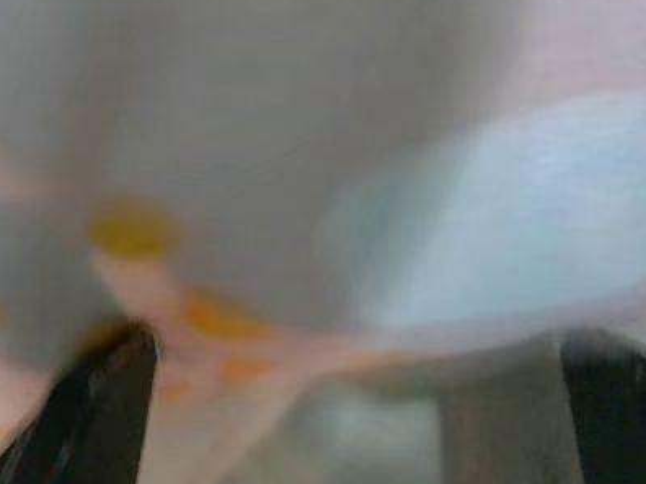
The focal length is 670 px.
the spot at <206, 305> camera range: 4.0in
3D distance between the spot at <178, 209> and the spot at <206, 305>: 0.9in
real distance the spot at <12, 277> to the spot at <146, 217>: 0.9in
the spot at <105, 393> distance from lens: 3.3in
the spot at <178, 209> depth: 3.3in
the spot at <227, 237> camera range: 3.5in
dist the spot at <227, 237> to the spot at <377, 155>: 0.9in
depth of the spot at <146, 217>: 3.3in
